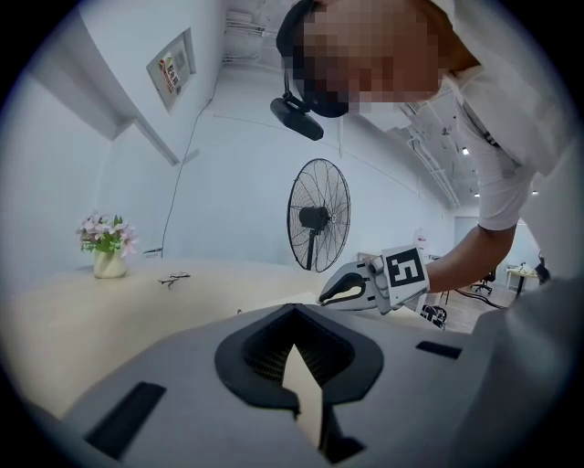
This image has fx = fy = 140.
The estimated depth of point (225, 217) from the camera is 127.5 centimeters.
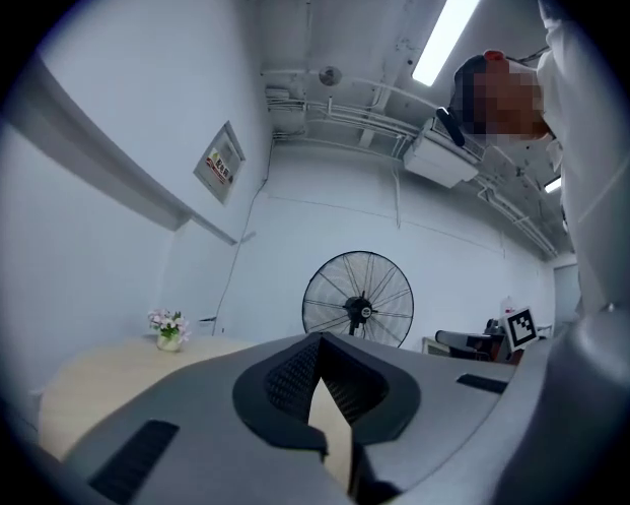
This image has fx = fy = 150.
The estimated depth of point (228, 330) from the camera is 144.3 centimeters.
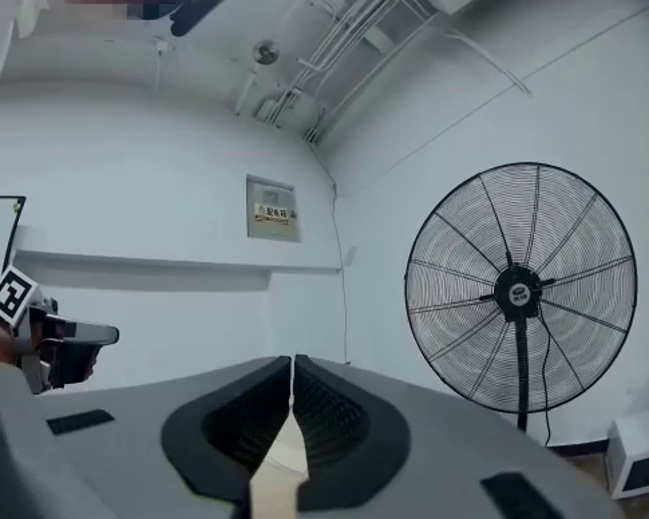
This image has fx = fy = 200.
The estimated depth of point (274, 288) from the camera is 142.2 centimeters.
